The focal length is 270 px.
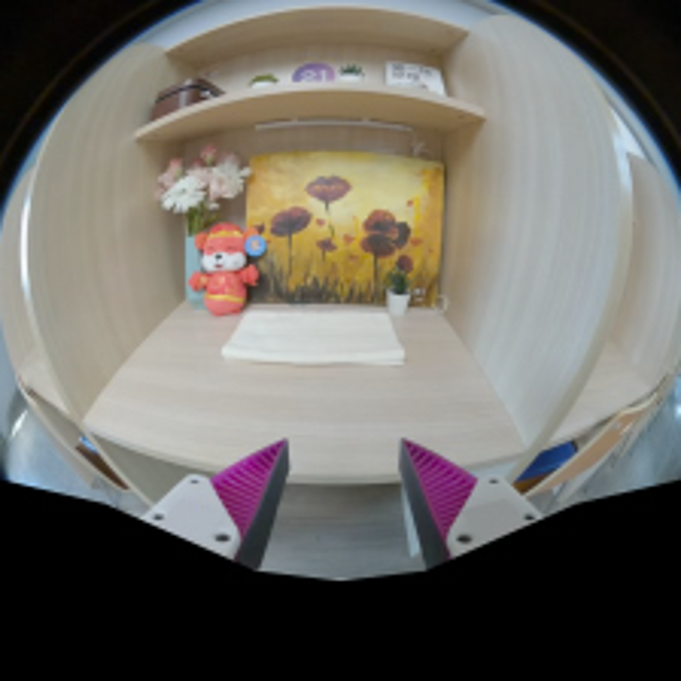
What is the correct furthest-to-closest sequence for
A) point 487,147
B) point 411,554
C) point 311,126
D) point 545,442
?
point 411,554 → point 311,126 → point 487,147 → point 545,442

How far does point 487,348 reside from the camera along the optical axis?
42.7 centimetres

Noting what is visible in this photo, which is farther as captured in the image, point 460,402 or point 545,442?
point 460,402

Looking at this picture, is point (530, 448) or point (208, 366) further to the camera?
point (208, 366)

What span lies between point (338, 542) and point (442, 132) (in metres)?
1.240

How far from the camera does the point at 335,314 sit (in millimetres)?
585

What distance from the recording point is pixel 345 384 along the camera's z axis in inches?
16.45

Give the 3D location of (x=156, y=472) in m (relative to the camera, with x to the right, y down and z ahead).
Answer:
(-0.400, 0.288, 0.412)

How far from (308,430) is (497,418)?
283 mm

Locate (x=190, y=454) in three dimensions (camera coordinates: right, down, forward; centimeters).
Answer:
(-19.6, 14.9, 28.1)

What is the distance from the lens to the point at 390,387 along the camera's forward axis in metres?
0.411

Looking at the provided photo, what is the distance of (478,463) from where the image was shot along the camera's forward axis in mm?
282

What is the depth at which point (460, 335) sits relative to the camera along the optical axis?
0.541 metres

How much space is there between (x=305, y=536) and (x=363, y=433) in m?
0.650

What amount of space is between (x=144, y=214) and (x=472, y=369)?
0.795m

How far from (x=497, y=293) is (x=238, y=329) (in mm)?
499

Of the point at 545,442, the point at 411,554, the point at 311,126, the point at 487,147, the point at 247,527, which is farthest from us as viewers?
the point at 411,554

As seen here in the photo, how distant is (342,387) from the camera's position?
411mm

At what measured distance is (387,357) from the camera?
451mm

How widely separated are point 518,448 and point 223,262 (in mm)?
663

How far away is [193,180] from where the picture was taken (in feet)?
1.510

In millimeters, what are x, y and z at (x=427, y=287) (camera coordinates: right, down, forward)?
(219, -133, 646)
